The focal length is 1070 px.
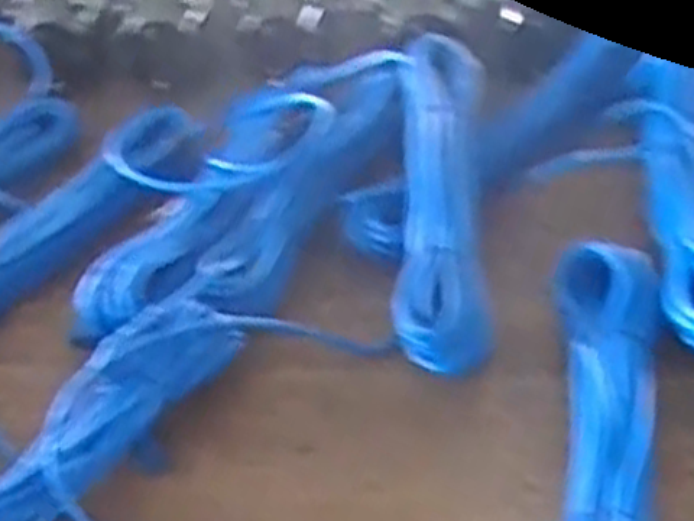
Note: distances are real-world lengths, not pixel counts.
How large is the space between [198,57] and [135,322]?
0.391 meters

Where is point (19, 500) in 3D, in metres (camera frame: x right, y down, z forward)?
(-0.208, 0.152, 0.666)

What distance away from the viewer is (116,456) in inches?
28.29

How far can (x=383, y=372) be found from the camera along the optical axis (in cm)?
84.1

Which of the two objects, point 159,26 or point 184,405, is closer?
point 184,405

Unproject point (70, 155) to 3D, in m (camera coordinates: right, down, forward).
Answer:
(-0.263, -0.100, 1.003)

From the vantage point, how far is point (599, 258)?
836 mm

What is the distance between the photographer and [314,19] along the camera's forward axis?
1085 millimetres

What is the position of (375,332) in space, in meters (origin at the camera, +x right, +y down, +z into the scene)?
(0.022, 0.058, 0.859)

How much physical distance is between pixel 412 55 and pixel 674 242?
289mm

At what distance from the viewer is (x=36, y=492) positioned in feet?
2.202

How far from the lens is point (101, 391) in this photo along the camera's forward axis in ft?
2.425

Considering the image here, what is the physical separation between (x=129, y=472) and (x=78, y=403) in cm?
5.9

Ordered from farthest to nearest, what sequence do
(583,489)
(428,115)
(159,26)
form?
(159,26)
(428,115)
(583,489)

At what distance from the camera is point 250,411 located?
78.7cm

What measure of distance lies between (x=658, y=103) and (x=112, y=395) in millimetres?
550

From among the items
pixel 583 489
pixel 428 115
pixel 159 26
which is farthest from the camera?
pixel 159 26

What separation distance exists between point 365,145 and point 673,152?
0.257 m

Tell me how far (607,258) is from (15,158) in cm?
54.7

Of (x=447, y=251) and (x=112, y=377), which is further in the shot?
(x=447, y=251)

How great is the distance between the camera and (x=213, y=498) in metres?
0.733

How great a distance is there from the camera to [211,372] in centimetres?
79.4

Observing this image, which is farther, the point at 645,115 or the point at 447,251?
the point at 645,115
